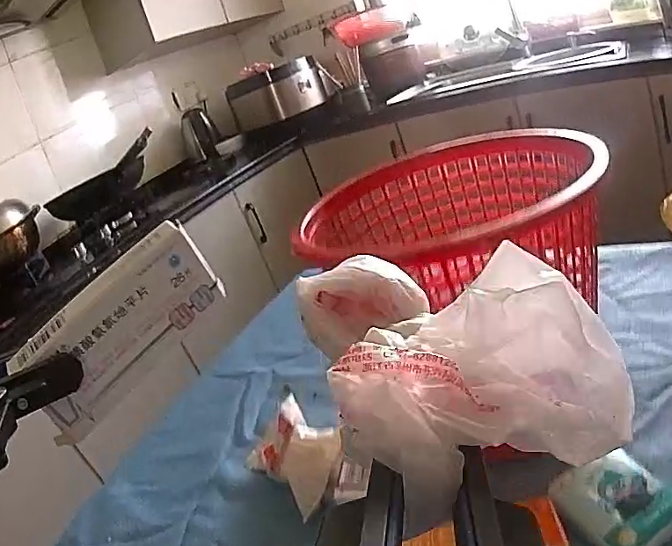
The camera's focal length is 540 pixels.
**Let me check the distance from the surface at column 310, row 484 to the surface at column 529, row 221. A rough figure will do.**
23 cm

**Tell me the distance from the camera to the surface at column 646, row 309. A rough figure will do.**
42 cm

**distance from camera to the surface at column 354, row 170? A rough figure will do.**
171 cm

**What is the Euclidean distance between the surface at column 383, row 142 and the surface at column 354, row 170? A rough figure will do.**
15 cm

